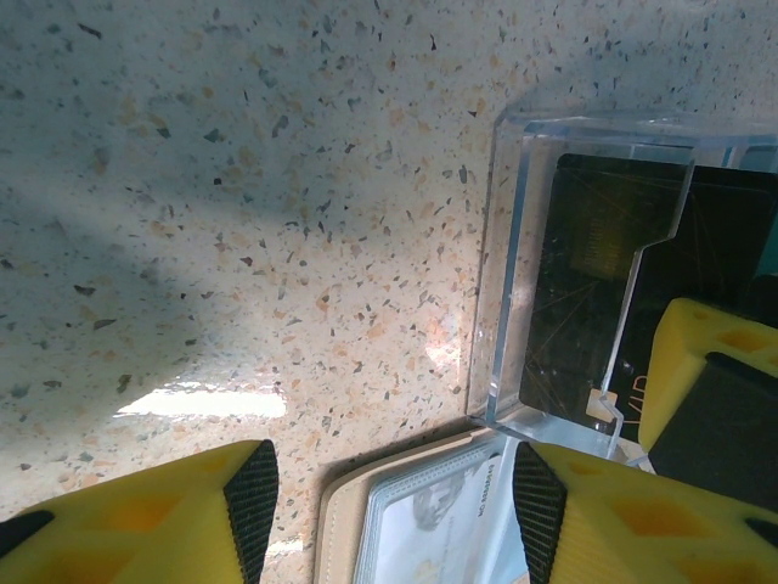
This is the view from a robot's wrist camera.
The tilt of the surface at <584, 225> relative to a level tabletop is 73 deg.
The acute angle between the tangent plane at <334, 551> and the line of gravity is 76 deg.
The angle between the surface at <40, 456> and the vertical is 90 deg.
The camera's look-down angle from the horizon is 48 deg.
